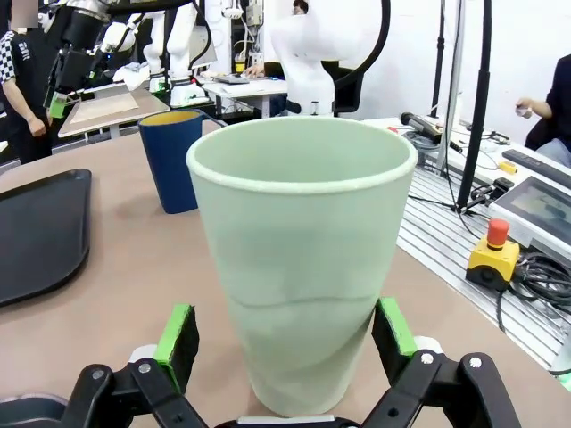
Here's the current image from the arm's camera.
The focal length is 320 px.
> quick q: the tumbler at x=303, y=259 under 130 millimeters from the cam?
yep
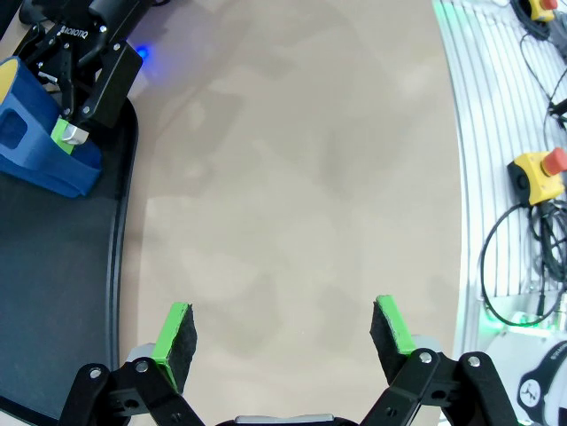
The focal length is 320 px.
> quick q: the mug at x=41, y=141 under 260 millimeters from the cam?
yep
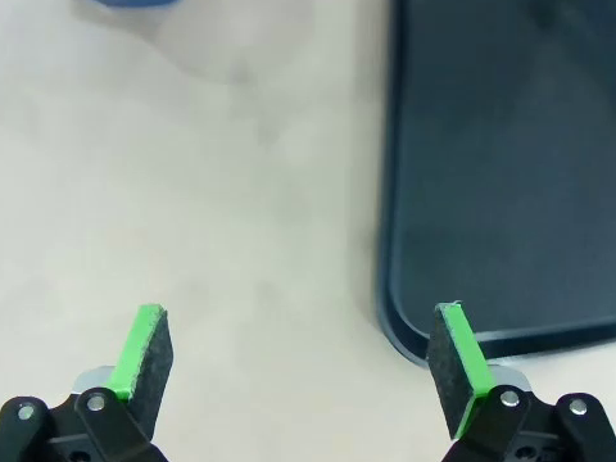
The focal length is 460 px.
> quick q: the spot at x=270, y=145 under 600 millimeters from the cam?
yep
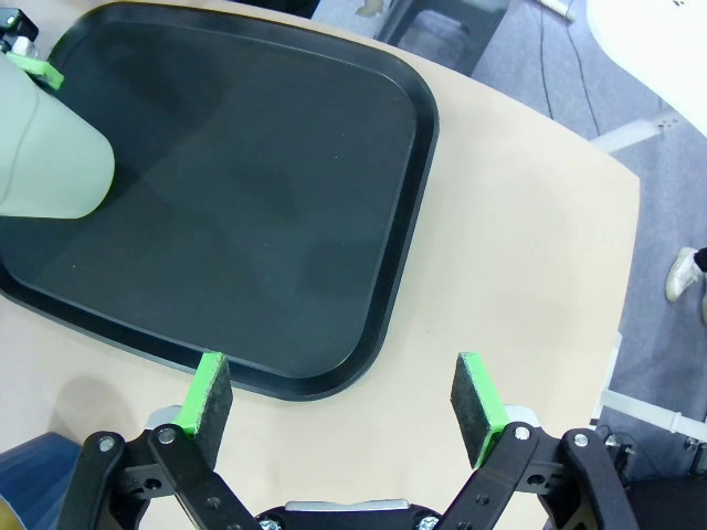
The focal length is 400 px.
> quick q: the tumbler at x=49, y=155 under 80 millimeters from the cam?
nope
